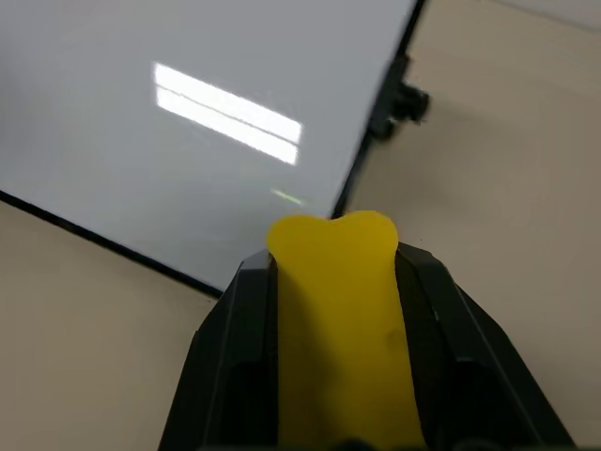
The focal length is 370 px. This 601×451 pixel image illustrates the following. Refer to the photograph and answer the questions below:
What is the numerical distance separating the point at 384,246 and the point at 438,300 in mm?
24

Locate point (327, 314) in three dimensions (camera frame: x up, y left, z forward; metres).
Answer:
(-0.020, -0.007, 0.085)

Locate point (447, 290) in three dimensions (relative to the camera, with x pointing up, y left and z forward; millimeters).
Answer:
(-13, -30, 72)

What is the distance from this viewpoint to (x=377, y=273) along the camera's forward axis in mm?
88

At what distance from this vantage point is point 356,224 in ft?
0.311

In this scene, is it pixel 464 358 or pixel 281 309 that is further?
pixel 281 309

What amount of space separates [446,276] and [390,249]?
18 mm

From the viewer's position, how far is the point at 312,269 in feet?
0.293

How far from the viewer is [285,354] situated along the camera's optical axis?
0.269ft

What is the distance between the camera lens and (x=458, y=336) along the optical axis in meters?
0.063

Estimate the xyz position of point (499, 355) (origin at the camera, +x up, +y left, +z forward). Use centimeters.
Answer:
(-2.2, -3.4, 6.2)

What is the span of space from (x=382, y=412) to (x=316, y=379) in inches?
0.59

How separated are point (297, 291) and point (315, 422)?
0.028 metres

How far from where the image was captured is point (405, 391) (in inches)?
3.04

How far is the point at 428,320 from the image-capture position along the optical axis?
0.226 feet

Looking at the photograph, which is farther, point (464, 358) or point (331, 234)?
point (331, 234)

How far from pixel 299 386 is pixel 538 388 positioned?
0.145 ft

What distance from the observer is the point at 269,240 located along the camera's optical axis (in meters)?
0.095

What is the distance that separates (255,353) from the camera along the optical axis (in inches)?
2.42

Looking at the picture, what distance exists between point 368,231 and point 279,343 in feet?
0.114

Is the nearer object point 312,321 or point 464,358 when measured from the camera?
point 464,358
